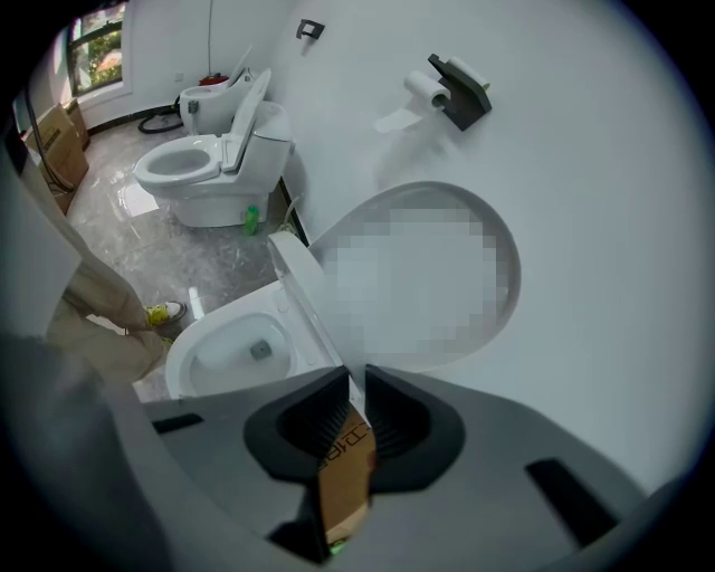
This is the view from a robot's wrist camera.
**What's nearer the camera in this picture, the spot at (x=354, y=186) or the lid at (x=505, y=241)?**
lid at (x=505, y=241)

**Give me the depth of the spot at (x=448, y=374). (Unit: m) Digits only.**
0.504

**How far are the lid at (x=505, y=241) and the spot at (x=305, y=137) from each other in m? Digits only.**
1.043

